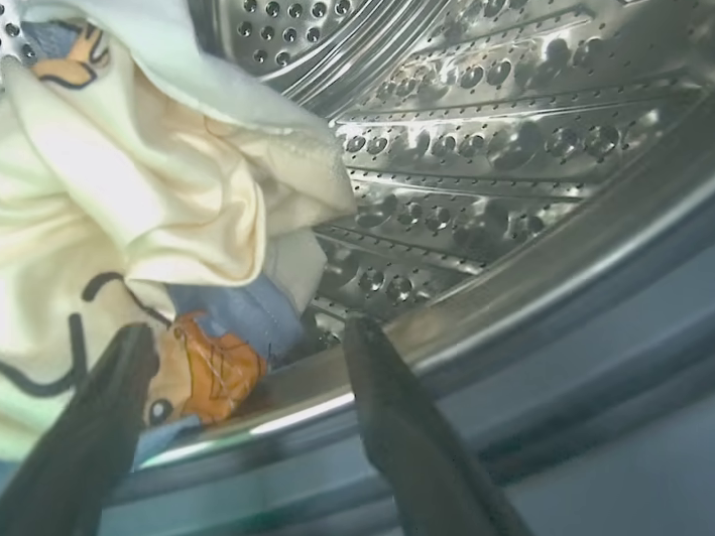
How far does the spot at (459, 377) lie from the point of view of this shot?
a. 235 mm
b. 429 mm
c. 129 mm
Answer: c
distance camera the spot at (287, 475)
a. 205 mm
b. 129 mm
c. 81 mm
Answer: b
Where along the depth axis is the spot at (262, 474), counting from the camera?
a. 333 mm
b. 129 mm
c. 207 mm
Answer: b
